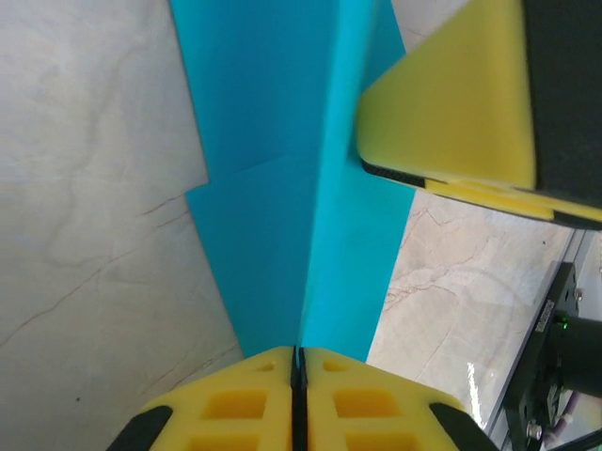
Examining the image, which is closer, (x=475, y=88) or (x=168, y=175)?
(x=475, y=88)

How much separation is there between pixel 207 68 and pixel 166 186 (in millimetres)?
31

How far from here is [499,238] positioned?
0.250 m

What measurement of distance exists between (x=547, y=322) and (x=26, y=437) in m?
0.368

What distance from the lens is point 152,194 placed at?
85 mm

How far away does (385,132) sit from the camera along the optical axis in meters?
0.078

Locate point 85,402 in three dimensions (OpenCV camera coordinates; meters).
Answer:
(-0.044, 0.037, 0.076)

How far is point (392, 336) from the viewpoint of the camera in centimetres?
15.8

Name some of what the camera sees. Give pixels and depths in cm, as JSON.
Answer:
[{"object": "pale marbled tabletop", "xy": [94, 188], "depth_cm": 7.6}]

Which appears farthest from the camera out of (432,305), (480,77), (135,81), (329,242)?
(432,305)

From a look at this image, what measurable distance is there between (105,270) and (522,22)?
89 mm

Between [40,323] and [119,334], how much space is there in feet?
0.051

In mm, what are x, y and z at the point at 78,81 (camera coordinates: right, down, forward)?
(-44, -29, 74)

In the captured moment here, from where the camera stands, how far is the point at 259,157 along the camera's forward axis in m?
0.096

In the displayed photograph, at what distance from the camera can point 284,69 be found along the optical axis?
95 millimetres

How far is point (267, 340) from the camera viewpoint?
100 millimetres

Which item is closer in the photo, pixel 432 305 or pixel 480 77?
pixel 480 77

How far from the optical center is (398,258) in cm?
15.9
